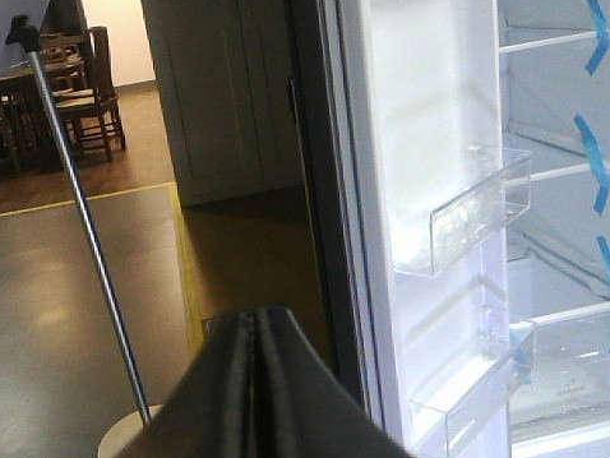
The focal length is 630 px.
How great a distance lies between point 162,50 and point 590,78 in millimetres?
2376

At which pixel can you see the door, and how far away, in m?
[424, 82], 0.850 m

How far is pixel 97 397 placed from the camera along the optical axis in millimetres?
1861

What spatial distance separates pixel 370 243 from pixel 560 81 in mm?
812

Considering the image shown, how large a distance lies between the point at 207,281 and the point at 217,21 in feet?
4.78

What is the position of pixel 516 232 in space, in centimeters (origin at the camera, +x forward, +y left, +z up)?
(165.3, -51.8, -0.8)

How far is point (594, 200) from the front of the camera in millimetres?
1364

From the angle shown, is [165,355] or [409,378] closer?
[409,378]

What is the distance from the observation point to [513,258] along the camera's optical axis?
63.59 inches

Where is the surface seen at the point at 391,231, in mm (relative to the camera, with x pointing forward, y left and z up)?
(784, -102, -3)

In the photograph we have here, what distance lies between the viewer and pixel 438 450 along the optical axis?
2.890ft

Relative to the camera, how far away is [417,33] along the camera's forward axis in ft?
2.70

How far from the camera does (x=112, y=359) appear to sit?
2.04m

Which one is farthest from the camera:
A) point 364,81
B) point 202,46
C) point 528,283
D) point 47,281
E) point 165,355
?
point 202,46

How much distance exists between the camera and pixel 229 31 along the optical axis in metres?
3.24

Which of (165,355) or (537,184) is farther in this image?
(165,355)

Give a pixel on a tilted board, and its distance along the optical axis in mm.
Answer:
[4, 29], 1149 mm

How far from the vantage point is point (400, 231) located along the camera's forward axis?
779 mm

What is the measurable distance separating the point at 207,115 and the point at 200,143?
0.16m
